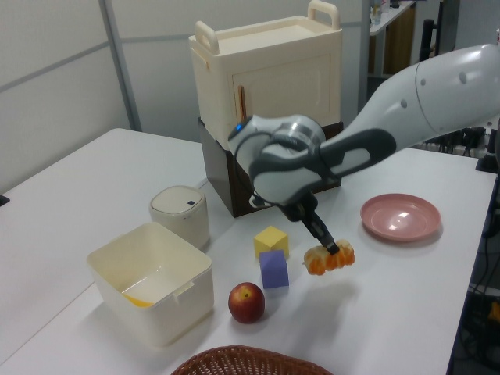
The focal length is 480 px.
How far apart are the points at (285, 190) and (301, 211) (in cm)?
18.3
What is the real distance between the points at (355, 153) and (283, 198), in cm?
15.3
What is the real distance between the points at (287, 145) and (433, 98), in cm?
25.0
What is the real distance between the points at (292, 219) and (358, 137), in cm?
32.1
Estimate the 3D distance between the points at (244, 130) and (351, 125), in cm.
22.6
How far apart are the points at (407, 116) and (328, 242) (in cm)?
39.3
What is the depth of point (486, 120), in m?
0.649
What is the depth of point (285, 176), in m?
0.765
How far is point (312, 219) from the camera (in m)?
0.961
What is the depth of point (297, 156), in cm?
75.7
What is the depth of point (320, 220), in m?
0.987
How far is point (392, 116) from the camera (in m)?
0.674
